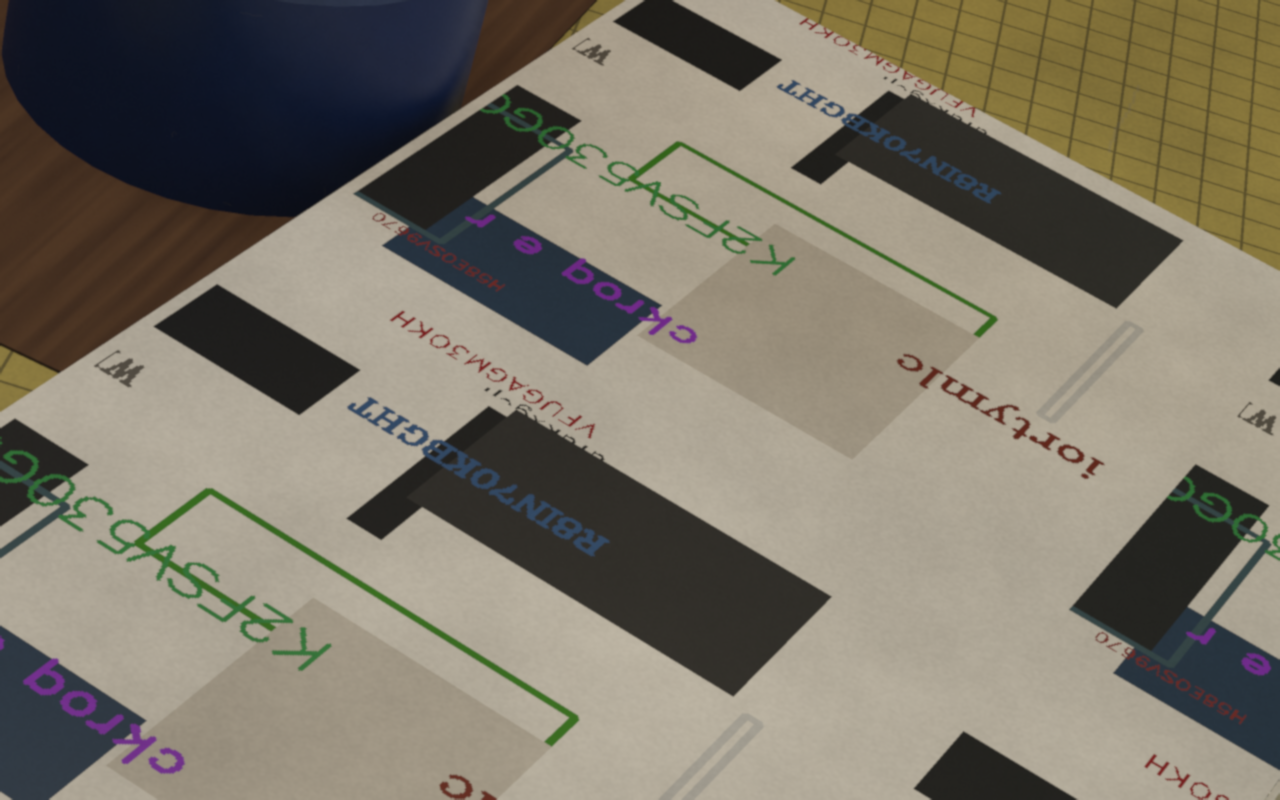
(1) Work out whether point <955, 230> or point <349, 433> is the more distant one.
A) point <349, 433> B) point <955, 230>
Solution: B
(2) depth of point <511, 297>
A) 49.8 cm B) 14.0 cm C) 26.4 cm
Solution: A
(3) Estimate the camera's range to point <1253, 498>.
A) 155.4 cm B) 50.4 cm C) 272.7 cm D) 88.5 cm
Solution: B
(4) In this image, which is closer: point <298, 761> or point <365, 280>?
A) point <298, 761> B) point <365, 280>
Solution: A
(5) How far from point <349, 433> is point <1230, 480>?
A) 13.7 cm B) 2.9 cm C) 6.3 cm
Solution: A
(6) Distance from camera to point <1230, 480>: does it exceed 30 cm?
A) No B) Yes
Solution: B
